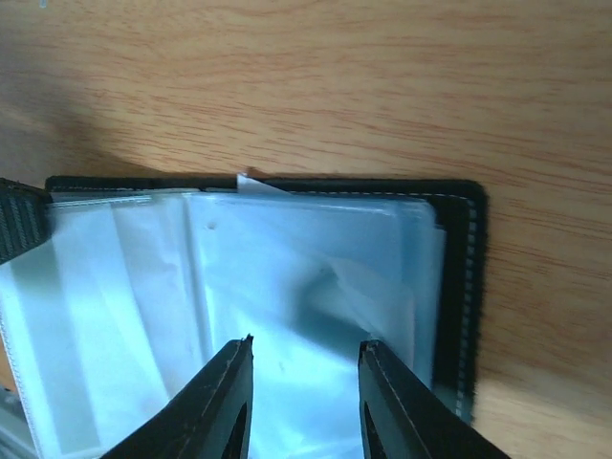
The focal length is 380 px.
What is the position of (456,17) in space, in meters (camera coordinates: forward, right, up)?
(0.079, 0.032, 0.044)

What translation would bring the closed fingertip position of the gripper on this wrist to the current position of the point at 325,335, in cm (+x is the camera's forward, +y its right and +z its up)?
(1.3, 0.6, 0.3)

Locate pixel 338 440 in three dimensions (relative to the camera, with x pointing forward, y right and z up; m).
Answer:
(0.116, 0.011, -0.066)

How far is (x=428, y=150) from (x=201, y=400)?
0.071 meters

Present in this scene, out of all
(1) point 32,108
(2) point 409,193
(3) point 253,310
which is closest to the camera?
(2) point 409,193

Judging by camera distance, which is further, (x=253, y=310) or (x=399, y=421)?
(x=253, y=310)

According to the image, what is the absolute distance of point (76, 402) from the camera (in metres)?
0.151

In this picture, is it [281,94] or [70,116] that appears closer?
[281,94]

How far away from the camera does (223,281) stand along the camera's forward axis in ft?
0.396

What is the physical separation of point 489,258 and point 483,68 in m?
0.043

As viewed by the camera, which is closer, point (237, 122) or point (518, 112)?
point (518, 112)

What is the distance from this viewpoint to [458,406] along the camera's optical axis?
0.334 feet

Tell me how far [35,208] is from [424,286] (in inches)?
4.44

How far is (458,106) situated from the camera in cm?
8.3

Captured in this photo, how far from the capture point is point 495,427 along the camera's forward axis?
3.94 inches

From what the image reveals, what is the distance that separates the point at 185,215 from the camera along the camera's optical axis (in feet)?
0.395

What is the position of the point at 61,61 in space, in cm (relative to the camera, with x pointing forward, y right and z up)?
(13.0, -8.4, 5.8)

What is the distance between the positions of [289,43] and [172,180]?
0.058 m

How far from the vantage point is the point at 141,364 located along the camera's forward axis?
14.3 centimetres

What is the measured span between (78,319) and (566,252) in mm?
158

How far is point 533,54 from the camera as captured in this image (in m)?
0.075

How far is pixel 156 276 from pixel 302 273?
0.057 metres

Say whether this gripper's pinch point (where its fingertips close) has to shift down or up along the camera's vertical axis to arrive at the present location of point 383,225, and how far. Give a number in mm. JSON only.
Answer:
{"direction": "up", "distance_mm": 34}

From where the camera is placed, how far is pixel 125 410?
15.0 centimetres

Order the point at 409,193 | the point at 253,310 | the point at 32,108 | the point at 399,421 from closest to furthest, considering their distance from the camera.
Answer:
1. the point at 399,421
2. the point at 409,193
3. the point at 253,310
4. the point at 32,108

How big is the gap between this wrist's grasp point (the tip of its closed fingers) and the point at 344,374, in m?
0.020

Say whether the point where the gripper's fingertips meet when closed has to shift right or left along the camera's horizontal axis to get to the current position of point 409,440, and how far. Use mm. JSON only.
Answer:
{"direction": "right", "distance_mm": 16}
